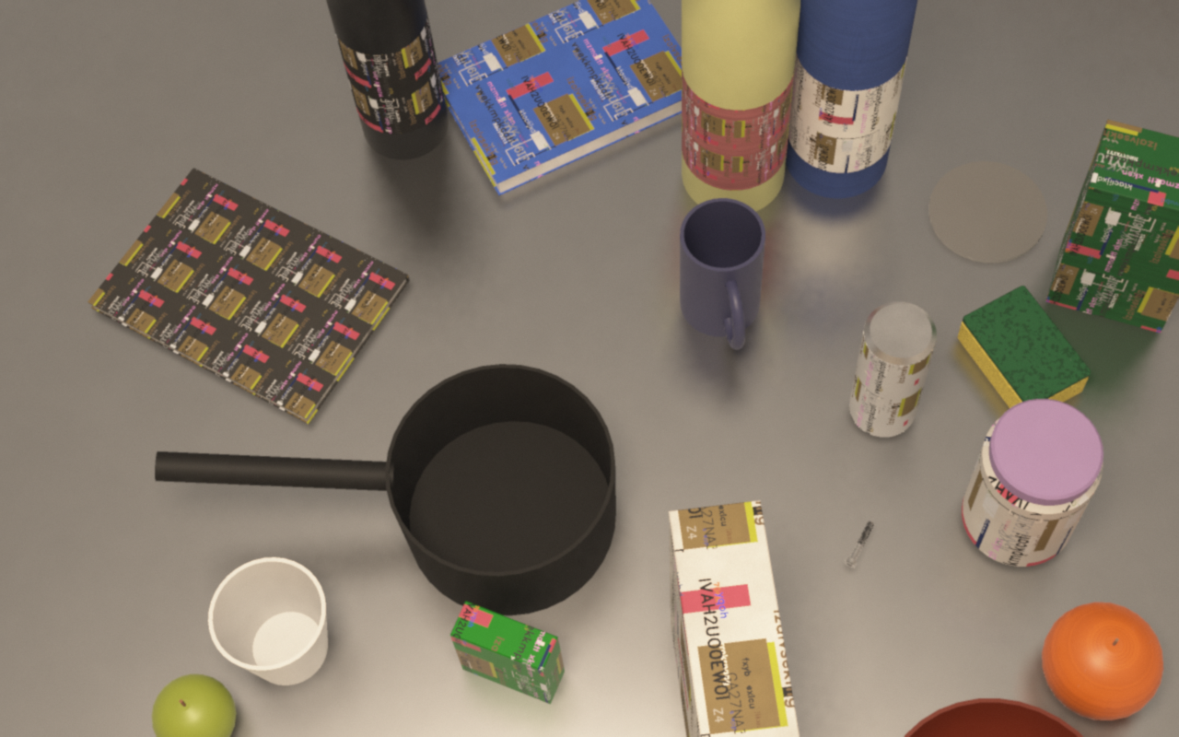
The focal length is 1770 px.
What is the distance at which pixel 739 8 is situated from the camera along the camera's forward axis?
1.277 meters

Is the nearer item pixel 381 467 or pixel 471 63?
pixel 381 467

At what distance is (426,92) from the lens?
4.850 ft

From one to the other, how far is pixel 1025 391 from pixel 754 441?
214 millimetres

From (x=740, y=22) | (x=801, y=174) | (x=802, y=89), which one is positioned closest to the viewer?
(x=740, y=22)

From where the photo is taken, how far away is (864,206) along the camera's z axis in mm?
1500

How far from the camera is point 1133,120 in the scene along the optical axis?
1527 millimetres

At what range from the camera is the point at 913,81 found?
61.23 inches

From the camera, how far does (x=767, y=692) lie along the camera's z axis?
3.556 feet

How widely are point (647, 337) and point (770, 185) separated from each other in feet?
0.546

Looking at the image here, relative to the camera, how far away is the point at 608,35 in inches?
61.77

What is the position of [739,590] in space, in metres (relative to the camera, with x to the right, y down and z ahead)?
(0.094, 0.140, 1.114)

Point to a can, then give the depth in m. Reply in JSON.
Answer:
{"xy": [892, 368], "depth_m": 1.293}

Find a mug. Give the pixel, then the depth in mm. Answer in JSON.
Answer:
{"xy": [721, 289], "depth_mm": 1380}

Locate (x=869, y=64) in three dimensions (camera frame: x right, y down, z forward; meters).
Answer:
(0.211, -0.230, 1.337)

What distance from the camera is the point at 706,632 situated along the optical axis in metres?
1.103

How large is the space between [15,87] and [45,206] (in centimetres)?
13.6

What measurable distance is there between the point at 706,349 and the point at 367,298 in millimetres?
284

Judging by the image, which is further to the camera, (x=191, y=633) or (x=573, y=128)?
(x=573, y=128)
